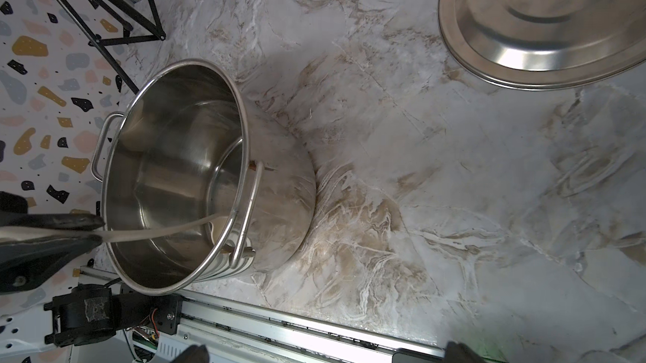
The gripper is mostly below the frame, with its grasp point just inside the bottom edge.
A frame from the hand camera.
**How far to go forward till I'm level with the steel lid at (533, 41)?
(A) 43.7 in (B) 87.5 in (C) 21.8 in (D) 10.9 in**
D

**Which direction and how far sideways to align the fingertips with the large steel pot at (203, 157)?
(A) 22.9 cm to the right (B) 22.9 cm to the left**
B

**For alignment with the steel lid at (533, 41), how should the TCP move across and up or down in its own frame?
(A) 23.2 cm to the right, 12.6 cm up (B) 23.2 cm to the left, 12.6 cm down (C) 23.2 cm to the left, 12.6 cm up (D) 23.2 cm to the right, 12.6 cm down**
A

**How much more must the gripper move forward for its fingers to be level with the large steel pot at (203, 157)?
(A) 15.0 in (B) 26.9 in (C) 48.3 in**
A

